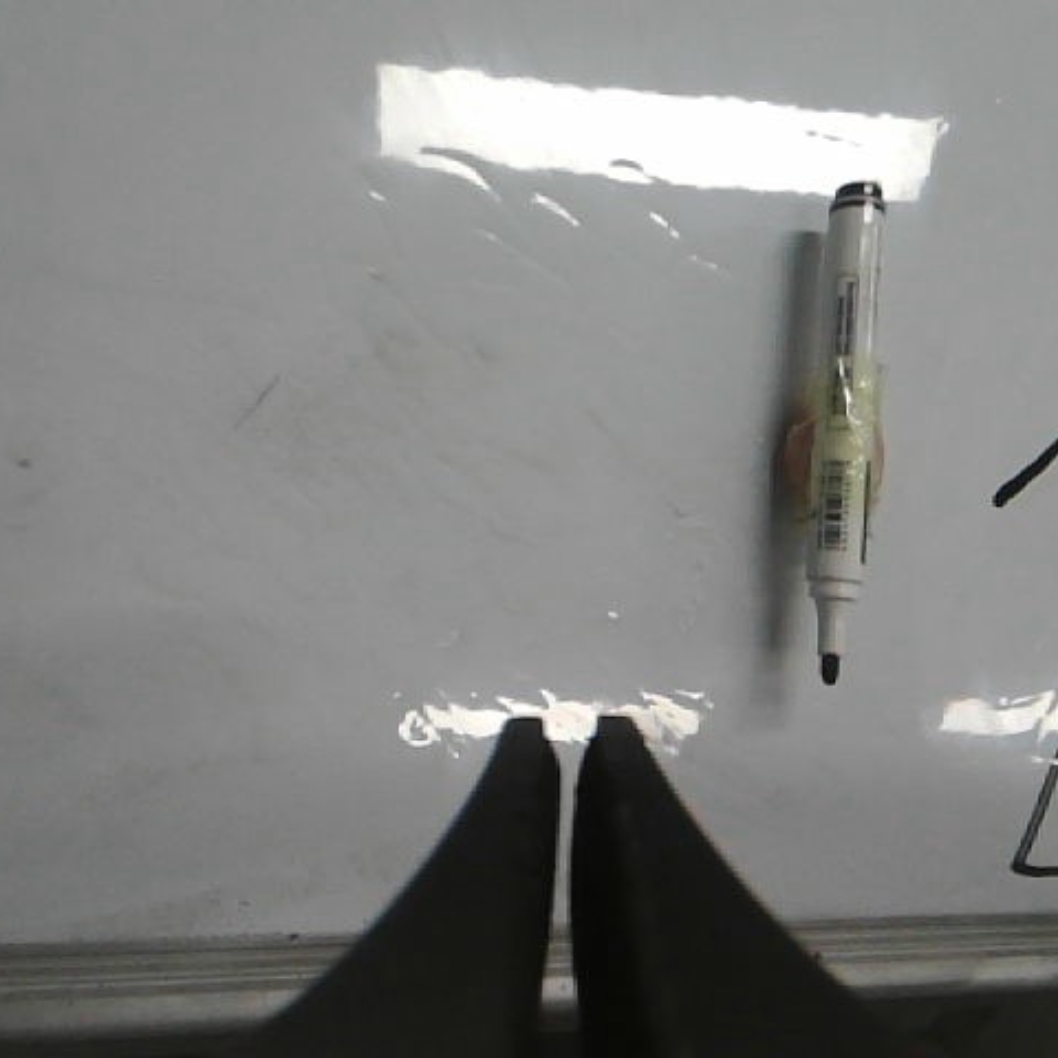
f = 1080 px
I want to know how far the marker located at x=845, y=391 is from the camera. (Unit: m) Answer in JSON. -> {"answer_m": 0.289}
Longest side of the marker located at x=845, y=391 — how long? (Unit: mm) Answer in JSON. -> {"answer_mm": 135}
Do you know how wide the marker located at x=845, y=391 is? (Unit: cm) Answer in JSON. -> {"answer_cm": 1.7}
